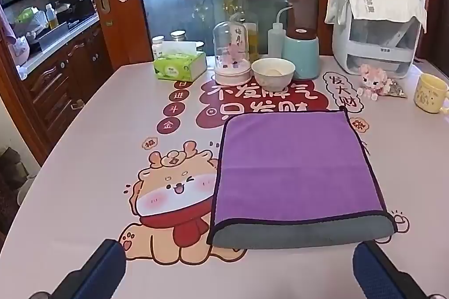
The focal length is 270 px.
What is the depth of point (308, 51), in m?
0.669
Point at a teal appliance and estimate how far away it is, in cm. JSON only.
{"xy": [302, 52], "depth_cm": 67.2}
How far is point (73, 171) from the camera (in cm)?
52.7
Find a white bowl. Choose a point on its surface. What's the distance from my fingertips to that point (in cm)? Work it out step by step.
Where the fingertips would meet: at (235, 236), depth ≈ 13.1 cm
White bowl: at (273, 73), depth ≈ 68.5 cm
Ahead = object depth - fingertip depth = 68.5 - 13.1 = 55.4 cm
Right of the fingertips ≈ 10.0 cm
Down from the fingertips ≈ -27.9 cm
Total distance = √(ahead² + right² + down²) = √(55.4² + 10.0² + (-27.9)²) = 62.8 cm
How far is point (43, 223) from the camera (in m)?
0.427
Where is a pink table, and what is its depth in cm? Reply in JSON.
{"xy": [437, 202], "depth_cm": 40.9}
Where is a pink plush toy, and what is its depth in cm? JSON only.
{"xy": [374, 81], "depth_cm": 62.7}
